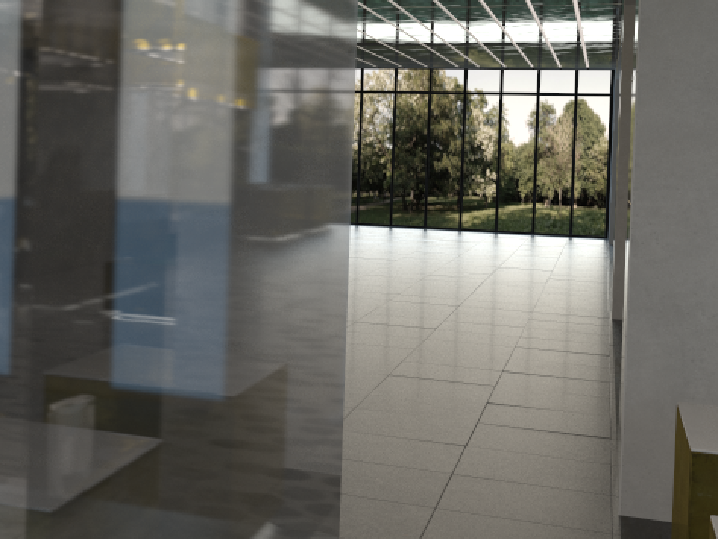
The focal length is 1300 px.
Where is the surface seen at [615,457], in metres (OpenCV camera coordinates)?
(2.16, 1.66, 13.16)

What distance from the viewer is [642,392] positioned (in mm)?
10971

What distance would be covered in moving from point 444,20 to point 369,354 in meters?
15.8

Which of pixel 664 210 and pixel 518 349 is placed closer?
pixel 664 210

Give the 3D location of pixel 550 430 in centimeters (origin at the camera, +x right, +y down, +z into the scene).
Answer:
(175, 155, 1415)

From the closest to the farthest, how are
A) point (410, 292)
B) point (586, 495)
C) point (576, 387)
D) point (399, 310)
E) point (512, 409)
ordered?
point (586, 495) < point (512, 409) < point (576, 387) < point (399, 310) < point (410, 292)

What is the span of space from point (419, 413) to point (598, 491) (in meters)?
2.95

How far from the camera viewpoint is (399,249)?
127 ft

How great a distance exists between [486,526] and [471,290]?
17830 mm

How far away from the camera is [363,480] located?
1129cm

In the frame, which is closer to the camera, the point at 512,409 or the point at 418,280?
the point at 512,409

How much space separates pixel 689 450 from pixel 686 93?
12.0ft

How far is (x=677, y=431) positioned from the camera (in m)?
9.21

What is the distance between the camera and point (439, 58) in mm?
44986

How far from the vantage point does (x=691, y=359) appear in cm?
1090

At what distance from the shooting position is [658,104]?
1079cm

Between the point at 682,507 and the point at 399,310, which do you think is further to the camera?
the point at 399,310

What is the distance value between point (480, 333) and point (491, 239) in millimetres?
25090

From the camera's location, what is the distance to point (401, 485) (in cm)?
1128

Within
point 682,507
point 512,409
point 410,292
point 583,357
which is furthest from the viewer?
point 410,292

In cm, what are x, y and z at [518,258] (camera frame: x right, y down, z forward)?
(400, -36, 3782)

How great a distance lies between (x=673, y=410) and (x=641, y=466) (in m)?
0.49

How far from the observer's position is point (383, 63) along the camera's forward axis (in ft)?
156
